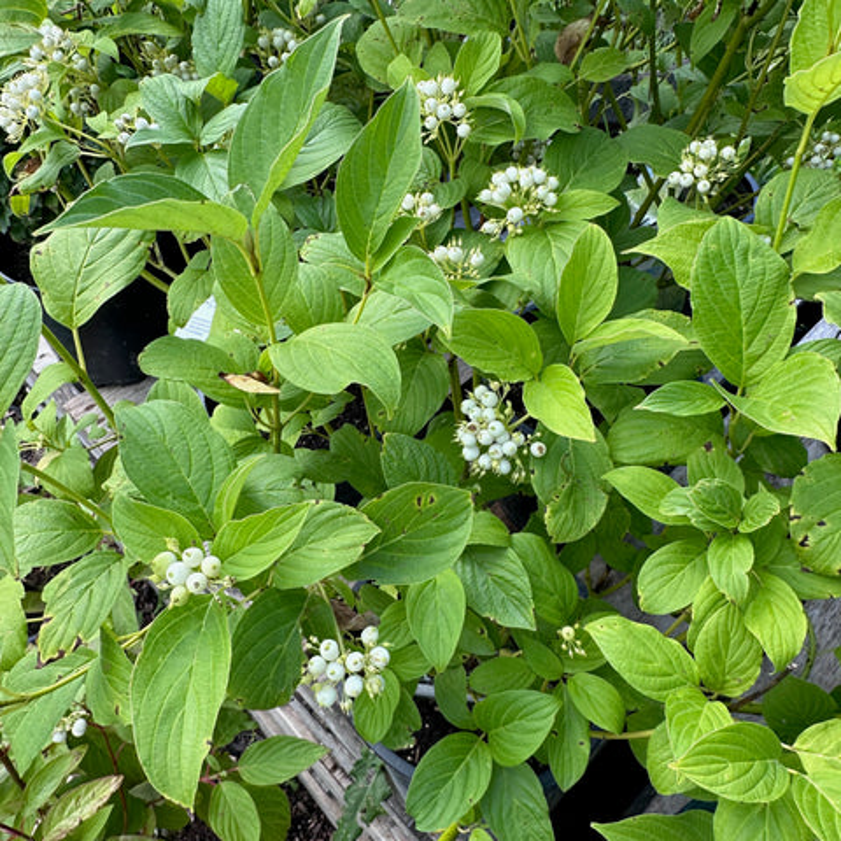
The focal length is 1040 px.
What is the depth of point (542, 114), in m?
0.73
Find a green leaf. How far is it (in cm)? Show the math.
Pixel: (179, 694)
Endpoints: (165, 796), (195, 596)
Apparent span = √((195 - 165)² + (796 - 596)²) = 202 px
Actual span ≈ 9.5 cm
Depth = focal length × actual span / apparent span = 1040 × 9.5 / 202 = 48.9 cm
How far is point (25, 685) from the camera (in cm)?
62.9
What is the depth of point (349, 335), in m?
0.54
